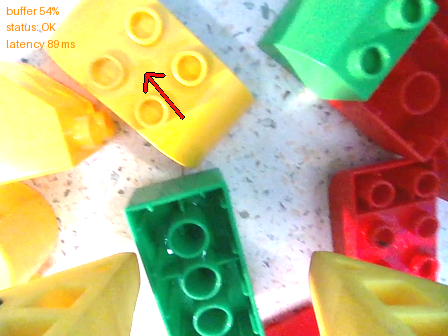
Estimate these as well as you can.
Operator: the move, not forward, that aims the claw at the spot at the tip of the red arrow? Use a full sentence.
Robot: For the TCP to aim directly at the spot at the tip of the red arrow, the required in-plane correction is 0.9 inches left and 2.2 inches up.
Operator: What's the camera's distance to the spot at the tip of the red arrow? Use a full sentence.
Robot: The range from the camera to the spot at the tip of the red arrow is 3.2 inches.
